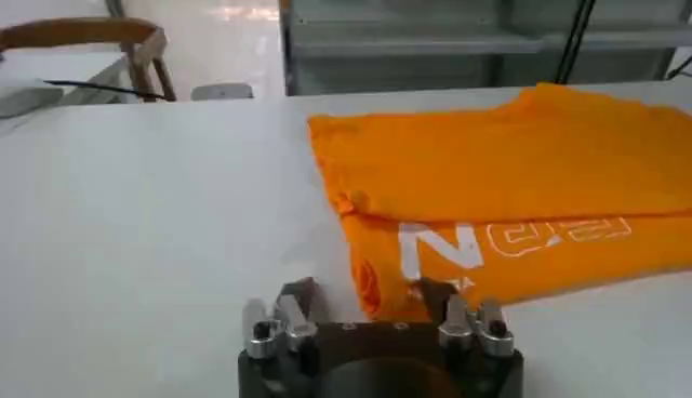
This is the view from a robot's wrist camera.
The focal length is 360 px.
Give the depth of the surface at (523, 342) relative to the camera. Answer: approx. 20.1 cm
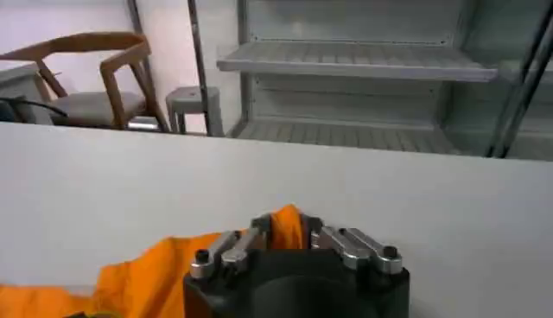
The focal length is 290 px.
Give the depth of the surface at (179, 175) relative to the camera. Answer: approx. 28.9 cm
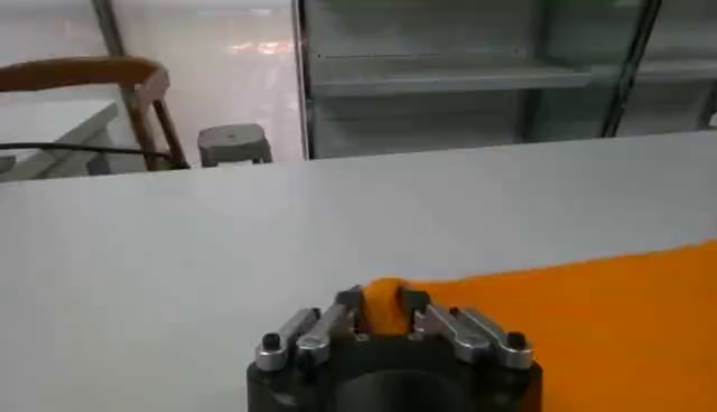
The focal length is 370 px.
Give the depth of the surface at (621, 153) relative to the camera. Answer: approx. 44.1 cm
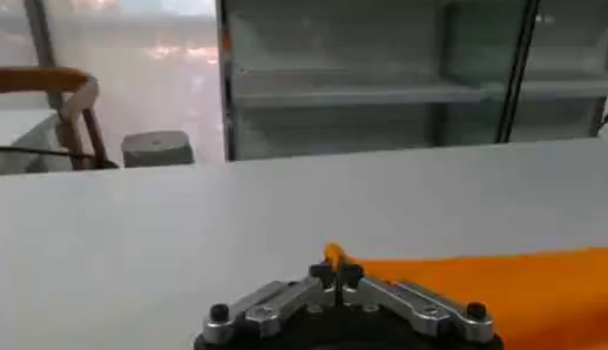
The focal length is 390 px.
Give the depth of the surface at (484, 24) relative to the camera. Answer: approx. 138.4 cm
